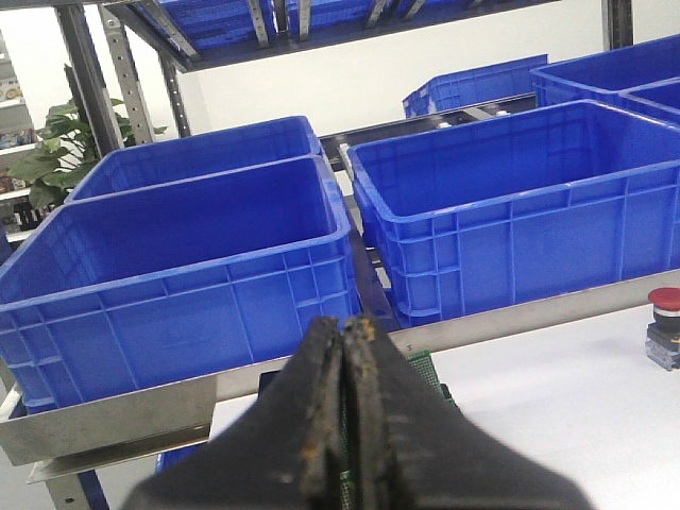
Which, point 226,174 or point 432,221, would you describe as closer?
point 432,221

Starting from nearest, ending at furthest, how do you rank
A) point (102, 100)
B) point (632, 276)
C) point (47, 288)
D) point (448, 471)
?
point (448, 471), point (632, 276), point (47, 288), point (102, 100)

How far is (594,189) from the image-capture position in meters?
0.60

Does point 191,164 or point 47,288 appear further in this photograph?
point 191,164

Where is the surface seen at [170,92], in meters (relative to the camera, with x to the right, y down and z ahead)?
(-0.723, -0.588, 2.223)

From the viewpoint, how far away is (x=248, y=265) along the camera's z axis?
1.900ft

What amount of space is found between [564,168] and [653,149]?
0.594 ft

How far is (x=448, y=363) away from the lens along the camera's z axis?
61.7cm

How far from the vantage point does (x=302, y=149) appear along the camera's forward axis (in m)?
1.17

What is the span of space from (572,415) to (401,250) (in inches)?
9.39

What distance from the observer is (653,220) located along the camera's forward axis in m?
0.63

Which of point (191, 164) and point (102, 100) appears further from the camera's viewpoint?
point (102, 100)

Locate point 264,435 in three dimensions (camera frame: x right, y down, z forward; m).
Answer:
(-0.010, 0.028, 0.071)

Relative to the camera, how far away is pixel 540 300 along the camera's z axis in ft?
2.13

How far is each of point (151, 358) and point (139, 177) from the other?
634 mm

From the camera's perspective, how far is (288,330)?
62.7 centimetres

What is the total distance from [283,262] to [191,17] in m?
1.54

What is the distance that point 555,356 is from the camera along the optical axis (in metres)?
0.59

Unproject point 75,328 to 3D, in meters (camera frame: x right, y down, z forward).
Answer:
(-0.296, 0.109, 0.587)

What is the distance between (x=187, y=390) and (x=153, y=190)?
35.3cm

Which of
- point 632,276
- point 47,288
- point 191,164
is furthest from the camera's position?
point 191,164

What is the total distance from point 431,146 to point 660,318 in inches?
17.55

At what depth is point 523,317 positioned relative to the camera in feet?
2.13
